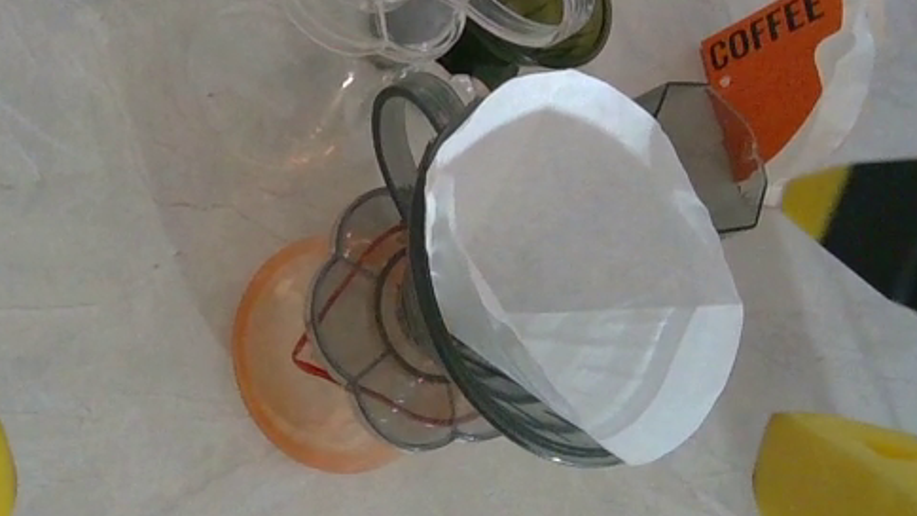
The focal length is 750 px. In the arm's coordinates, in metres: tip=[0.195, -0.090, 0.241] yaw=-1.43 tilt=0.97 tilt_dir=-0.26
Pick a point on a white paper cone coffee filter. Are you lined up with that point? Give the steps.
White paper cone coffee filter: at (578, 266)
Going straight down, the gripper lands at: (72, 482)
Gap right in the image ≈ 0.122 m
Gap up in the image ≈ 0.063 m
Image right, in the arm's axes = (cos(yaw), sin(yaw)) = (cos(-1.43), sin(-1.43)) = (0.140, -0.990)
Image up, in the arm's axes = (-sin(yaw), cos(yaw)) = (0.990, 0.140)
Move = gap right × image right + gap up × image up = 0.122 × (0.140, -0.990) + 0.063 × (0.990, 0.140) = (0.079, -0.112) m
Goal = tip + move = (0.195, -0.090) + (0.079, -0.112) = (0.274, -0.202) m
Length of the move = √(0.079² + (-0.112)²) = 0.137 m
Lined up (within 0.02 m)? 0.137 ≥ 0.02, so no
